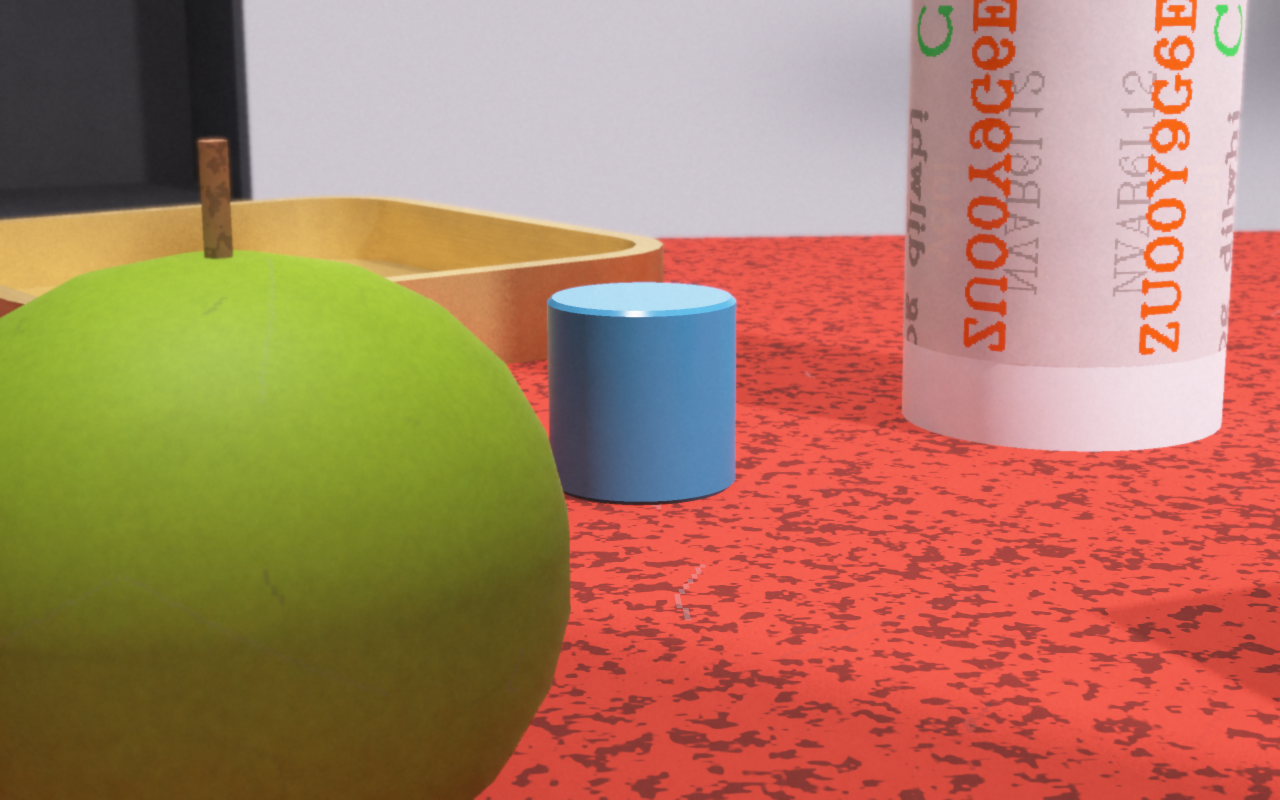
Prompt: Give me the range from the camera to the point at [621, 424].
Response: 29.9 cm.

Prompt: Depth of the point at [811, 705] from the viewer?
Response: 21.8 cm.

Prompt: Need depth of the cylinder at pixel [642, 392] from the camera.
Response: 29.8 cm.

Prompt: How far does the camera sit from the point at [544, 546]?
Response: 16.4 cm.

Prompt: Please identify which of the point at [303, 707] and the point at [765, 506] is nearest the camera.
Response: The point at [303, 707].

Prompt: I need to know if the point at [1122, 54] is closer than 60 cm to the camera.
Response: Yes.

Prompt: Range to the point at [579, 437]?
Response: 30.3 cm.

